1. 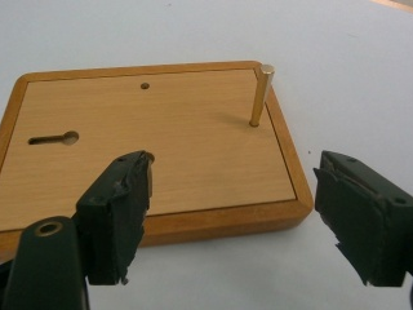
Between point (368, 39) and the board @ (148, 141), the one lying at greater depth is point (368, 39).
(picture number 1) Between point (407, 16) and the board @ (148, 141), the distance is 29.7cm.
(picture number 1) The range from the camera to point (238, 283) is 14.5cm.
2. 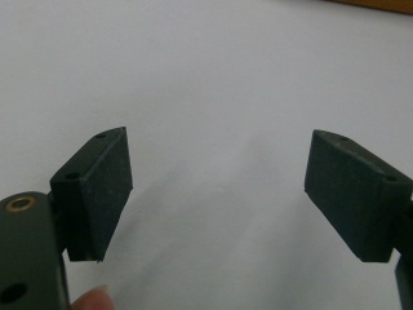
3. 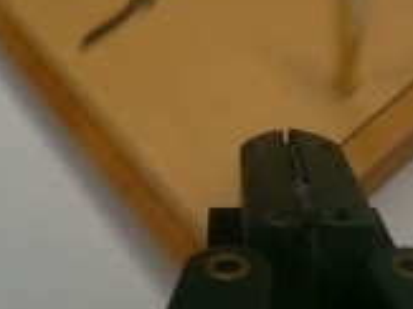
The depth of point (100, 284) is 15.1cm.
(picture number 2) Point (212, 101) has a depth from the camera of 15.3cm.
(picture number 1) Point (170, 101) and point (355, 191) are 13.2cm apart.
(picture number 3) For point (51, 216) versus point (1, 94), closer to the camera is point (51, 216).
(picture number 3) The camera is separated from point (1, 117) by 18.6cm.
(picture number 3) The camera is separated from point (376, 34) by 15.8cm.
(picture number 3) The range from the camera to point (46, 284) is 15.4cm.
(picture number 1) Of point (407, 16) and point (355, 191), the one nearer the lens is point (355, 191).
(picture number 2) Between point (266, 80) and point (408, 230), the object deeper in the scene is point (266, 80).
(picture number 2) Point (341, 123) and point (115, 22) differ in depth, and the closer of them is point (341, 123).
